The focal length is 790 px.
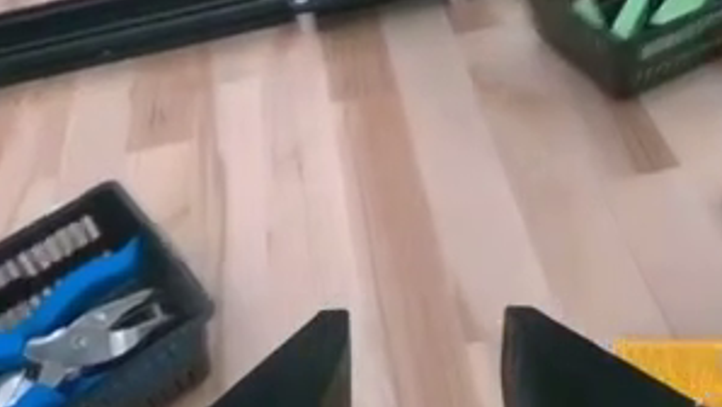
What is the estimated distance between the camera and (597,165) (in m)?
0.415

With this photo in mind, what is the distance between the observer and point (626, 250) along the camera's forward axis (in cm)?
37.4

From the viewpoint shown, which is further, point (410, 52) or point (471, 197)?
point (410, 52)

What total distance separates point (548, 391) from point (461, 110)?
389 millimetres

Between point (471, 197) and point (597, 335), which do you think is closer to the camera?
point (597, 335)

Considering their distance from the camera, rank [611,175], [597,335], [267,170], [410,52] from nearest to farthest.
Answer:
[597,335] → [611,175] → [267,170] → [410,52]

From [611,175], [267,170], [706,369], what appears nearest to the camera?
[706,369]

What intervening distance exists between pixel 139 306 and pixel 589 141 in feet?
0.822

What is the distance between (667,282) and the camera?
0.358 m

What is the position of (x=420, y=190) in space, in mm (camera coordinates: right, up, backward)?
(32, 7, -426)

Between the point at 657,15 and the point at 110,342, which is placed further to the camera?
the point at 657,15

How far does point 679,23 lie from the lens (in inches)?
16.62

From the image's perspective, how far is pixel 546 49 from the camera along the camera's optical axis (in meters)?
0.490

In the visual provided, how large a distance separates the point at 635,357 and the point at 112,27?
17.06 inches

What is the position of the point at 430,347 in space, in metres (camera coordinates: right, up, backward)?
(0.031, -0.065, -0.356)

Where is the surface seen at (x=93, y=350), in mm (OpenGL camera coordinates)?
(-118, -65, -347)

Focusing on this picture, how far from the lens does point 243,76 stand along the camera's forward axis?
52.8 cm

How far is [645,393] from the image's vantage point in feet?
0.256

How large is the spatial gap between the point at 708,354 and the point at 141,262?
0.828 ft

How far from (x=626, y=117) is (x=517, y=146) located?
0.063 m

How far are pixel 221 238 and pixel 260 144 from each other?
76 mm

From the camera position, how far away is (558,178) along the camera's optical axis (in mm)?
414

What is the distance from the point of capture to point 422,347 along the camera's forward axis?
0.356 m
